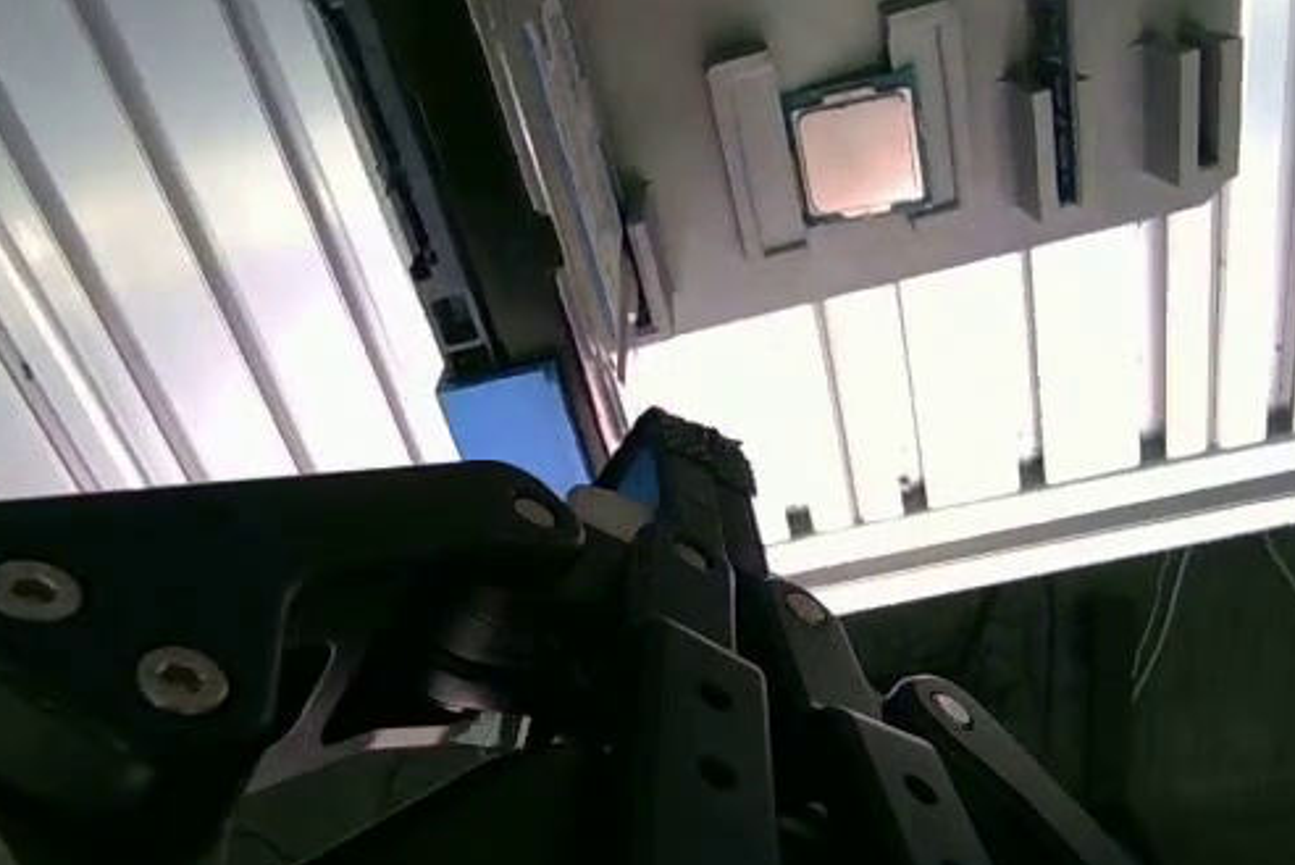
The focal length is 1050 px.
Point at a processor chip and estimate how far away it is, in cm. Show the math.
Location: (855, 135)
Edge pixels: (848, 90), (872, 214)
Span in pixels = √((872 - 848)² + (214 - 90)²) = 126 px
Physical span ≈ 3.4 cm
Depth = focal length · physical span / span in pixels = 1050 · 3.4 / 126 = 28.3 cm
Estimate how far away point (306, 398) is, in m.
0.348
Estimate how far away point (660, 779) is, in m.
0.079
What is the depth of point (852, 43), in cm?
27.6
